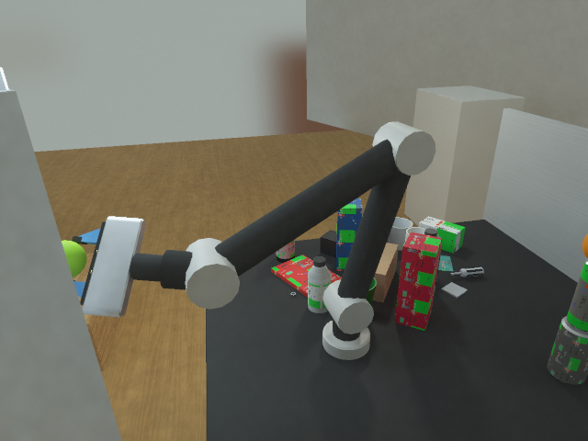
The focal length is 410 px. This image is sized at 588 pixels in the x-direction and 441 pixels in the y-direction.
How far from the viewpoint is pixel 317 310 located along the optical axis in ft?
3.302

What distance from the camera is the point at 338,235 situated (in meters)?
1.133

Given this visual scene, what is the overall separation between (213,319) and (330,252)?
42.5cm

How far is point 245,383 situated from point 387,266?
45.3 cm

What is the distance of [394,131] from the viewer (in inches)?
28.56

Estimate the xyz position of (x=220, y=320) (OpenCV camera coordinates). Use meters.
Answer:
(-0.180, 0.243, 0.995)

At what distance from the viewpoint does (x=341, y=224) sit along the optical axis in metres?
1.117

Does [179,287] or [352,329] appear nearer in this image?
[179,287]

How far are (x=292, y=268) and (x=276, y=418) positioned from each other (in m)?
0.489

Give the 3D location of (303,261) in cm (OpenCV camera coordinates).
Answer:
(2.9, 12.1, 121.2)

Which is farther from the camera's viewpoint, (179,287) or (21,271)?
(179,287)

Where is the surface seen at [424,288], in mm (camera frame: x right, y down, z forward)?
(288, 149, 898)

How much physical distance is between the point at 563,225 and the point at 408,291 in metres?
0.550

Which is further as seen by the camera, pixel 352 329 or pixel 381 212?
pixel 352 329

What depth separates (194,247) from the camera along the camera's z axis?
2.132 feet

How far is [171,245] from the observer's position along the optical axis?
2.791 metres

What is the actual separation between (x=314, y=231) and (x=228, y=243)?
2305 millimetres

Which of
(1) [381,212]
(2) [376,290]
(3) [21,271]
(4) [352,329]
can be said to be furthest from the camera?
(2) [376,290]

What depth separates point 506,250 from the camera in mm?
1267

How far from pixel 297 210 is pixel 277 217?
0.033 meters

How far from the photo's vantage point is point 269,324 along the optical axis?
3.202ft

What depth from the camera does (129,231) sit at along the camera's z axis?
65.7cm

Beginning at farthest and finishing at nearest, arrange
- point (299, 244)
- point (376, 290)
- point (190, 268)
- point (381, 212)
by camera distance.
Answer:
1. point (299, 244)
2. point (376, 290)
3. point (381, 212)
4. point (190, 268)
